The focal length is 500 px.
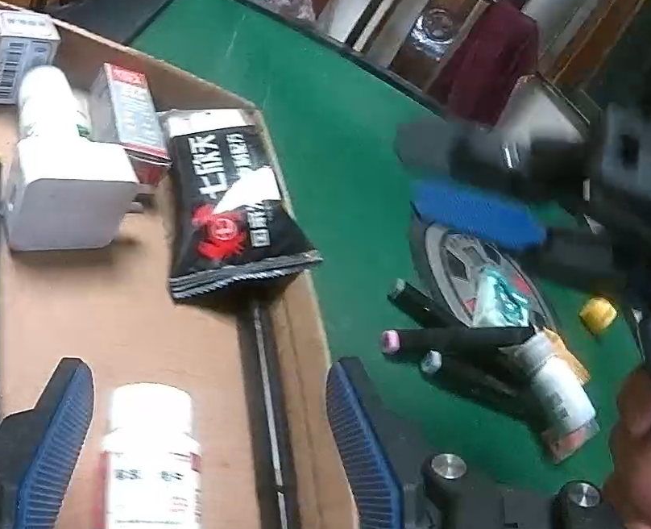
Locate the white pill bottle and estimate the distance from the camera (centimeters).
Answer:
(149, 468), 12.8 centimeters

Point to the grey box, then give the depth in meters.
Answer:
(18, 57), 0.198 meters

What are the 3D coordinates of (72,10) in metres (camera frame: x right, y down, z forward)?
(-0.206, -0.221, 0.343)

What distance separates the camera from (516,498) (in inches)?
2.97

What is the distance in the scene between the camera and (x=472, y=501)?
0.071 meters

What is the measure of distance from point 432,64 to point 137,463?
1.405 meters

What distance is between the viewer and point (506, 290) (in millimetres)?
412

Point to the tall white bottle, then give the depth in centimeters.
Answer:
(47,102), 19.0 centimeters

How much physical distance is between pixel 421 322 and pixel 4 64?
0.298 meters

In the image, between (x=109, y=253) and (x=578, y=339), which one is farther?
(x=578, y=339)

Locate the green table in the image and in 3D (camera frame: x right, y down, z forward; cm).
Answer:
[349,118], at (2.9, -15.0, 50.1)

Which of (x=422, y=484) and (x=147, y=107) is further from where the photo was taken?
(x=147, y=107)

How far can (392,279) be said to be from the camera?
1.139 feet

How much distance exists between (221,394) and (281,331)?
0.044m

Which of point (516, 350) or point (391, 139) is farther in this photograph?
point (391, 139)

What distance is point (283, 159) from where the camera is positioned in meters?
0.368

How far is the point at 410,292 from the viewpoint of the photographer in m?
0.328

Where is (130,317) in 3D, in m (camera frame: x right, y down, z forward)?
(-0.079, 0.022, 0.191)

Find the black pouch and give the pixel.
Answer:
(232, 214)

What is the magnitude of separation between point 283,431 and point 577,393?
23.7 centimetres

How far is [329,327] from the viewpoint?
0.278m

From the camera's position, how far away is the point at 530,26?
118.3 centimetres

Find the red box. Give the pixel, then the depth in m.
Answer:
(131, 122), 0.228 m
